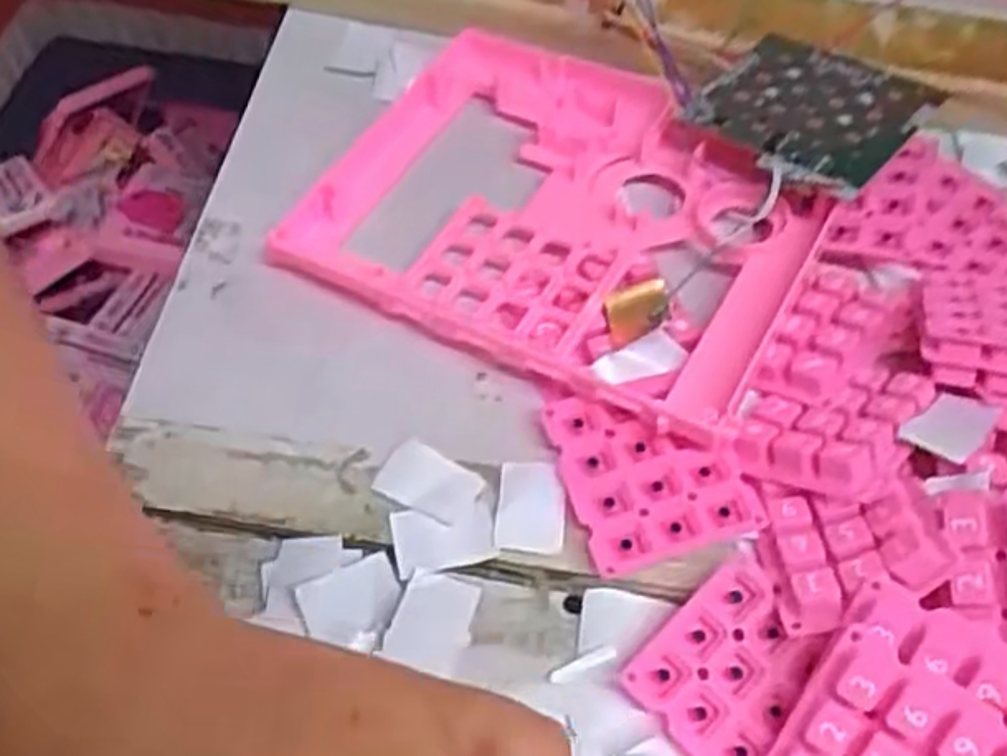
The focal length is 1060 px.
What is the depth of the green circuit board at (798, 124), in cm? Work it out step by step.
Edges: (684, 118), (944, 94)
Physical size: about 9.1 cm
Apparent size = sqrt((944 - 684)^2 + (118 - 94)^2) = 261 px
Depth = focal length * physical size / apparent size = 1060 * 9.1 / 261 = 37.0 cm
